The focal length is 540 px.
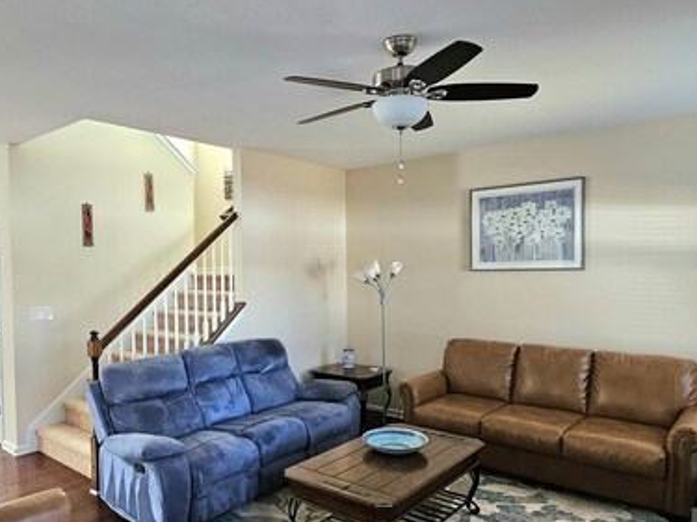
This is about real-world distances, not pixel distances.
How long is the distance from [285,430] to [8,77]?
274cm

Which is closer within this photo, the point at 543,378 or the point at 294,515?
the point at 294,515

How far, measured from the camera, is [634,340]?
4365 mm

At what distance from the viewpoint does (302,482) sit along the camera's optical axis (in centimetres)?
274

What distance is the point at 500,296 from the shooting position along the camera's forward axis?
16.3 feet

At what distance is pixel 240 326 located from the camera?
4718 mm

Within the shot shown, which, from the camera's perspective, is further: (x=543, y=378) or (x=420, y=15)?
(x=543, y=378)

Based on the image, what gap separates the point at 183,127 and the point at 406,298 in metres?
2.78

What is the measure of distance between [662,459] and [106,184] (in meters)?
5.01

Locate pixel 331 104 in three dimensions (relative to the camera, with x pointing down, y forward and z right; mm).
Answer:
(-1020, 3566, -126)

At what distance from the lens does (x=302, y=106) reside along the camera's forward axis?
11.7ft

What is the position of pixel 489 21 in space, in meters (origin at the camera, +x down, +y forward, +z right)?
(-1.04, 2.46, 0.60)

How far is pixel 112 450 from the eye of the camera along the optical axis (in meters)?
3.08

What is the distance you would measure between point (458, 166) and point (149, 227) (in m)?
3.21

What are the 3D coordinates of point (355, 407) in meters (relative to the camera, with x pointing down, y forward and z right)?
(1.22, 4.41, 0.05)

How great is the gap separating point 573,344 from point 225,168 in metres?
4.12

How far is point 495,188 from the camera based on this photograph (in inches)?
196

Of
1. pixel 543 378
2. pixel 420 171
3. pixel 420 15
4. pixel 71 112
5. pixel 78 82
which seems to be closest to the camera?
pixel 420 15

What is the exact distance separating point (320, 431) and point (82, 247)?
2.87 meters

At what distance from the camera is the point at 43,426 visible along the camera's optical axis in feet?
14.5

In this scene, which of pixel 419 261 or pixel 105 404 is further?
pixel 419 261

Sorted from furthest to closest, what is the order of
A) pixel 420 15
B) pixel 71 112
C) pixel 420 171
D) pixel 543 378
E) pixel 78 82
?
pixel 420 171 → pixel 543 378 → pixel 71 112 → pixel 78 82 → pixel 420 15

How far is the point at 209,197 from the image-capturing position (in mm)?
6342
